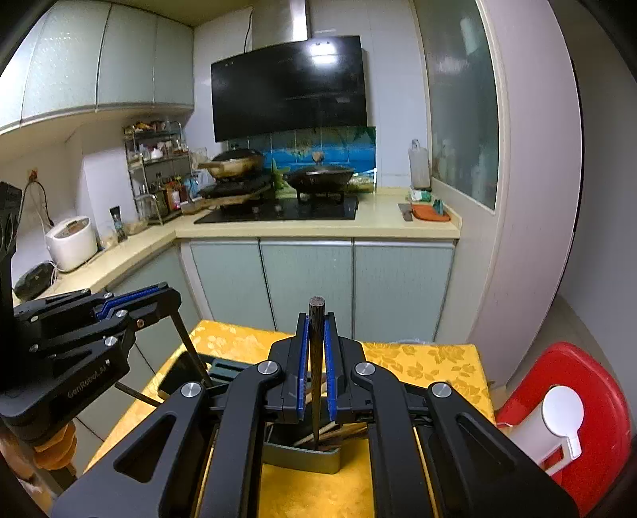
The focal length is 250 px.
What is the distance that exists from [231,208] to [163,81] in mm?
915

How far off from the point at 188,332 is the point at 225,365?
3.442 ft

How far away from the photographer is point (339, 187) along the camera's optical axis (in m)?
1.04

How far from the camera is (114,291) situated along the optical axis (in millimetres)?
666

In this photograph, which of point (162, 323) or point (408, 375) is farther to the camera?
point (162, 323)

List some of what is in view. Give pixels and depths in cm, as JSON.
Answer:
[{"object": "glossy black range hood", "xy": [291, 86], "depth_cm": 99.7}, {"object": "grey rectangular plastic utensil holder", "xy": [303, 454], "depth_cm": 20.4}]

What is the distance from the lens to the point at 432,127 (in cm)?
102.9

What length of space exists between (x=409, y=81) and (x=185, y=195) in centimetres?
142.6

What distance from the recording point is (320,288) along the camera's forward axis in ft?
3.21

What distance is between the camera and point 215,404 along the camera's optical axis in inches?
2.55

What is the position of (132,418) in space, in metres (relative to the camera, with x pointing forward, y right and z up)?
(0.295, -0.351, -0.299)

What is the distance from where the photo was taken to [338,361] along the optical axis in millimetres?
83

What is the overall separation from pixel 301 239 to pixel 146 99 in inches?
44.81

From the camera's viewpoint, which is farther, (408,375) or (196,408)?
(408,375)

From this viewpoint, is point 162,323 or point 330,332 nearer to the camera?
point 330,332

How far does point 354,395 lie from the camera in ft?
0.23

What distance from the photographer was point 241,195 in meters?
1.01

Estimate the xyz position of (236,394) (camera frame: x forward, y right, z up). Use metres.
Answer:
(0.063, -0.024, -0.040)
